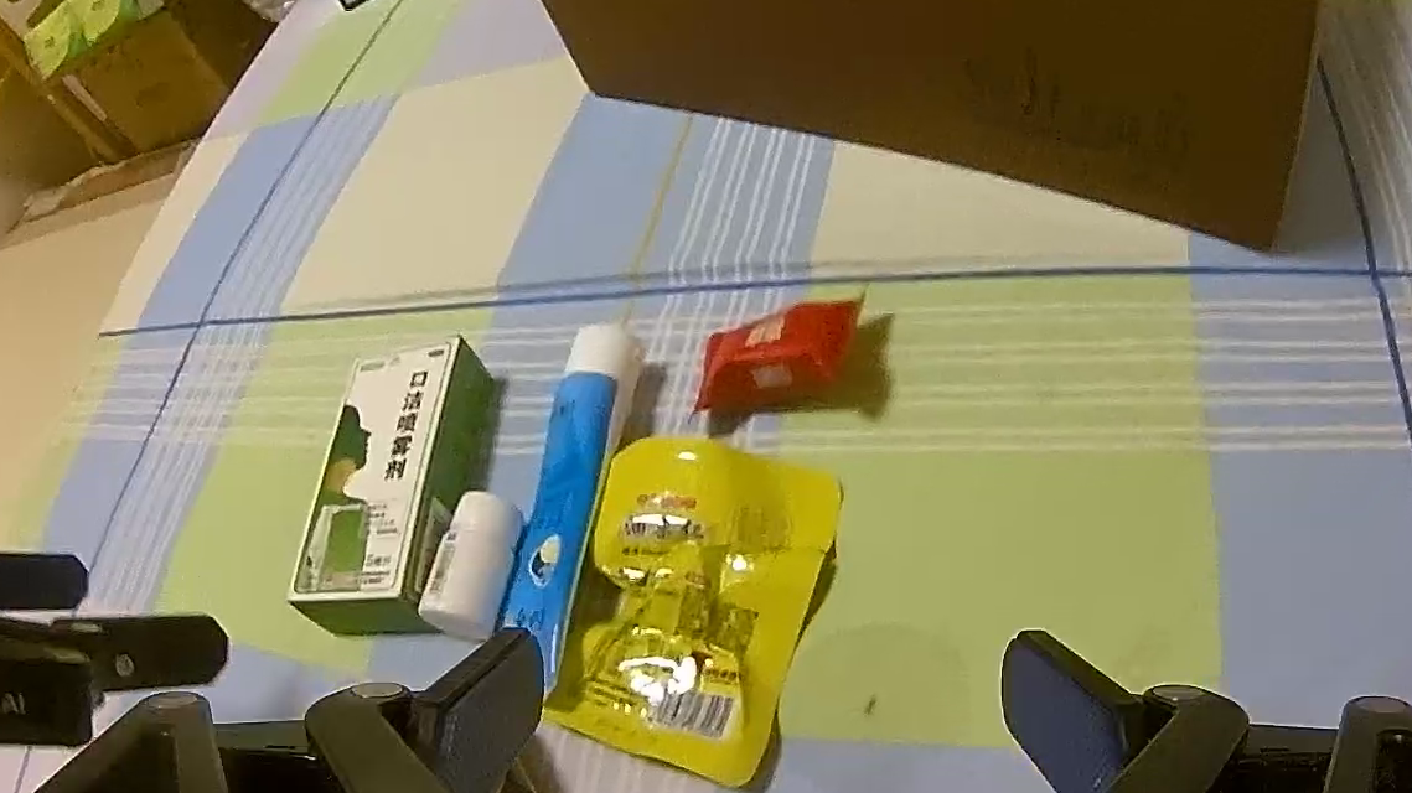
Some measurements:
Operator: In the sentence 'the red snack packet seen at (776, 357) is ___ than the yellow packet seen at (714, 542)', which word makes the sentence true, bigger or smaller?
Robot: smaller
Operator: If the photo is trimmed a little at a time from the bottom, which of the red snack packet seen at (776, 357) or the yellow packet seen at (714, 542) gets cut off first?
Robot: the yellow packet
Operator: If a camera held a short fixed distance away must tile images to capture a whole object, which of the red snack packet seen at (776, 357) or the yellow packet seen at (714, 542) would need more tiles?
Robot: the yellow packet
